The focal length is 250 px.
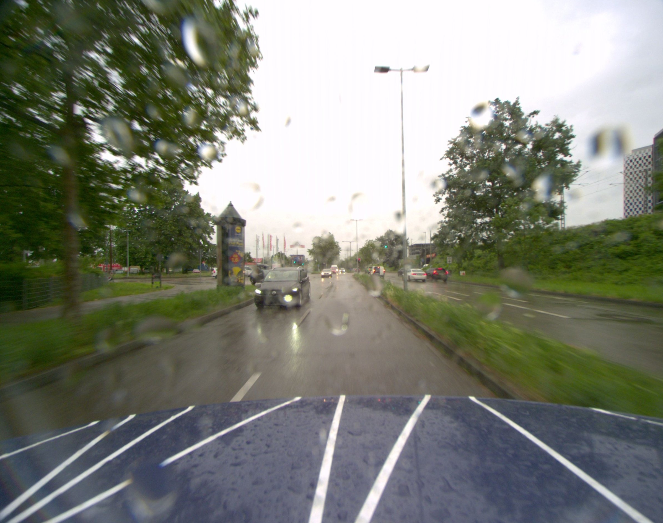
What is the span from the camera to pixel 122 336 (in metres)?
5.66

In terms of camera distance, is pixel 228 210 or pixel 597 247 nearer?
pixel 228 210

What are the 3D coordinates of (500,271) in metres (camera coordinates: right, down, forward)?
(22.22, 1.32, 31.99)

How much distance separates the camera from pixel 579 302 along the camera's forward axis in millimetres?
12973

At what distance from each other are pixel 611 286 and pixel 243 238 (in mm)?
24402

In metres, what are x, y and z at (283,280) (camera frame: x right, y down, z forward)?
(-2.41, 0.97, 12.83)

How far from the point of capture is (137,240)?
5428 cm

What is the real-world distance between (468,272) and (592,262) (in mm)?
16094

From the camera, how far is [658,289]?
46.2ft

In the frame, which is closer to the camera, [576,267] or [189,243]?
[576,267]

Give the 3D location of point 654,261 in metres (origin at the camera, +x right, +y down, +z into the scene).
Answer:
(23.65, 0.02, 17.37)

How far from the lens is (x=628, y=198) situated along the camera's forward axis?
59.7 metres

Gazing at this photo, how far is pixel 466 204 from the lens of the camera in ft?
110

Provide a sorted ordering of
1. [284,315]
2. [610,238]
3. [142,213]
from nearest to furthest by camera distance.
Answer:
1. [284,315]
2. [610,238]
3. [142,213]

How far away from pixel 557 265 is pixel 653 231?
703 centimetres

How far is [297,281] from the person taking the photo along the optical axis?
1175cm

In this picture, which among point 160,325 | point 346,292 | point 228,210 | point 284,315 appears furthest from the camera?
point 346,292

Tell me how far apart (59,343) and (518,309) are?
42.8 ft

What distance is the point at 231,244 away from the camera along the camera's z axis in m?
14.4

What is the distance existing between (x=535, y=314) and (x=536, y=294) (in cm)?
981

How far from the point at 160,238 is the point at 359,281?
177 feet

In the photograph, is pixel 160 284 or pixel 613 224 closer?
pixel 160 284

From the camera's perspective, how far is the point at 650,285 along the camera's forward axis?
14.9 m
